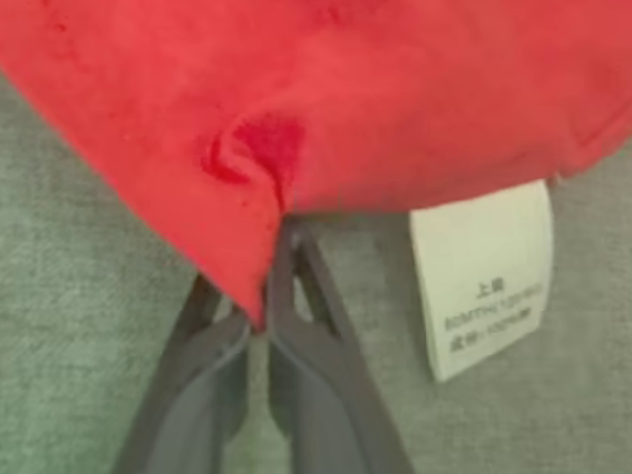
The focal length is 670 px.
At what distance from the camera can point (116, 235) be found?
0.101 metres

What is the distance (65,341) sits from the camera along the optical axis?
0.093 meters

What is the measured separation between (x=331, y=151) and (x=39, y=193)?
0.155 feet

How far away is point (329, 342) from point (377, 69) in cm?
5.7

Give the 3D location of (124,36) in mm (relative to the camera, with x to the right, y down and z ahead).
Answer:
(-33, -35, 110)

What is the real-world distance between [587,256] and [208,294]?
0.083 m

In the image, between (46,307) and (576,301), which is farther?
(576,301)

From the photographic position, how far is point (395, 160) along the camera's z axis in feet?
0.382

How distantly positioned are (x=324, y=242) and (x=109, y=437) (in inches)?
1.89

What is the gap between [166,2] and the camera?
0.114m

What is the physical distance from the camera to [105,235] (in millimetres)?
100

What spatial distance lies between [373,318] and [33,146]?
0.205 ft

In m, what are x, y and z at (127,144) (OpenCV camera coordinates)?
(-0.030, -0.015, 0.103)

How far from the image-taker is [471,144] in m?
0.124

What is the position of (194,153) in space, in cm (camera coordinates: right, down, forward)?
(-2.0, -1.4, 10.8)

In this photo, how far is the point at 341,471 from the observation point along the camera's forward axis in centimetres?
6.7

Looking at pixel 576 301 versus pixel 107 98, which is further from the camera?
pixel 576 301

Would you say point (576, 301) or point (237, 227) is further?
point (576, 301)

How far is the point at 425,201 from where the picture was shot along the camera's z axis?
12.3 cm

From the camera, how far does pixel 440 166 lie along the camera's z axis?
12.1 centimetres

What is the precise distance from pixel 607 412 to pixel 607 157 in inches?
2.21
